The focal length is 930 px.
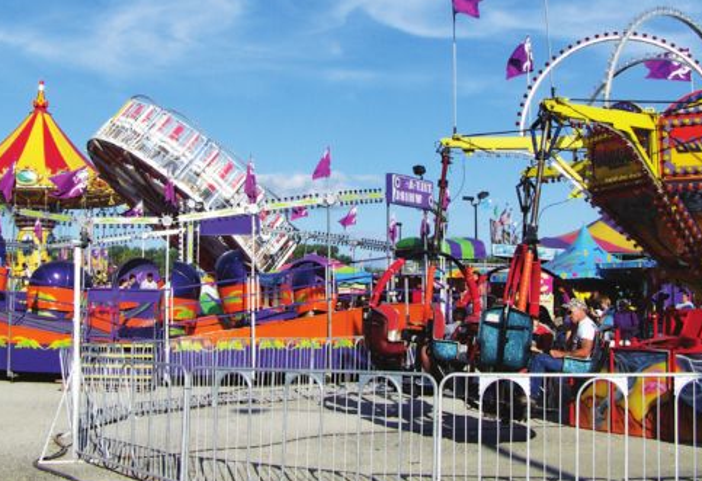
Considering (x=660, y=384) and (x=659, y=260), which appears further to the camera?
(x=659, y=260)

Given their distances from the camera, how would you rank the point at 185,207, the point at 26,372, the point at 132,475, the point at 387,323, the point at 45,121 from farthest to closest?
the point at 45,121
the point at 185,207
the point at 26,372
the point at 387,323
the point at 132,475

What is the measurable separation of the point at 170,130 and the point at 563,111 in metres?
23.2

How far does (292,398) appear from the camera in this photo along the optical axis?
13484 mm

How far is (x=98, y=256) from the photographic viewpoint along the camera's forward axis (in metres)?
34.0

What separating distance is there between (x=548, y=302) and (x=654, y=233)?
12330 millimetres

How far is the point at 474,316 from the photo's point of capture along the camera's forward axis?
35.1 ft

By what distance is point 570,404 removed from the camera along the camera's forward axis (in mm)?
12175

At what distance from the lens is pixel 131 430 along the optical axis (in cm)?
900

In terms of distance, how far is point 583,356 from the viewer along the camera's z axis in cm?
1011

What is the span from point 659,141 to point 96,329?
1157 cm

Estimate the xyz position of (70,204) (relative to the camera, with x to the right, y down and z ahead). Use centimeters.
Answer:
(-1345, -174, 4438)

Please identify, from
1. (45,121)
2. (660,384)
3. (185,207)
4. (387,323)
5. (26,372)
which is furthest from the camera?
(45,121)

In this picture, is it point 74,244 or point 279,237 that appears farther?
point 279,237

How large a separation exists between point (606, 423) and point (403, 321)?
11.7ft

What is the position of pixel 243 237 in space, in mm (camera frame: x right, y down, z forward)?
(-3964, -107, 34239)

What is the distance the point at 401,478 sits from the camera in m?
8.41

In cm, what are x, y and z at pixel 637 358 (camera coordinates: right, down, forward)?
(350, 144, 1148)

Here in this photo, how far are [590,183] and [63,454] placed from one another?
9.02 meters

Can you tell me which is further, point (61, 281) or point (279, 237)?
point (279, 237)

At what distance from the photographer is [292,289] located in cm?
1977

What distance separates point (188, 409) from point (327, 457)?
7.24 feet

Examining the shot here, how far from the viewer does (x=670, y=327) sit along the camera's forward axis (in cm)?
1447
